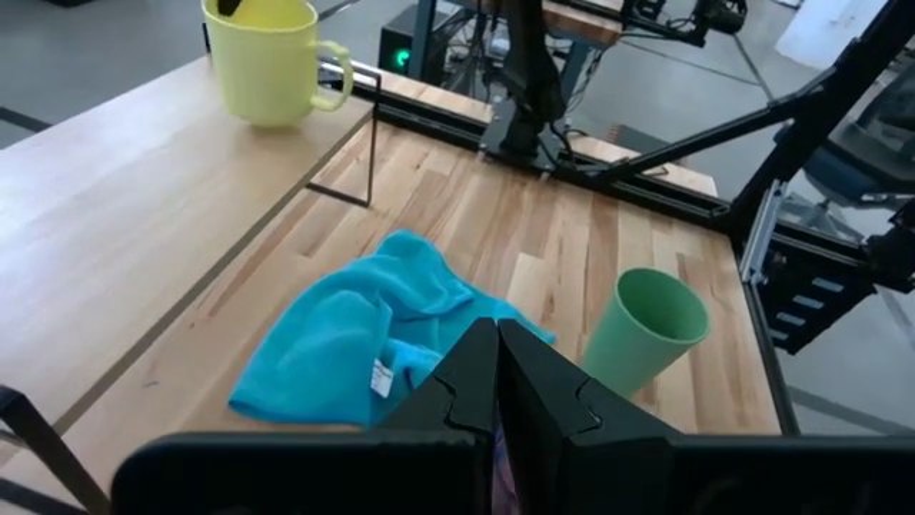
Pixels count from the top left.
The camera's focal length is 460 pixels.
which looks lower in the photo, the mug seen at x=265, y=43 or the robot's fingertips In the photo, the robot's fingertips appear lower than the mug seen at x=265, y=43.
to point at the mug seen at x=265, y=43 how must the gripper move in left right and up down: Translate 16.6 cm left and 9.3 cm up.
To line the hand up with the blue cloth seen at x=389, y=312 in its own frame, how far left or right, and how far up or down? The gripper should go 7.5 cm left and 12.9 cm down.
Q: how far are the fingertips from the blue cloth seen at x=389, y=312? Estimated at 31.5 cm.
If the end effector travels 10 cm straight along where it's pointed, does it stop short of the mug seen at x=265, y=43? yes
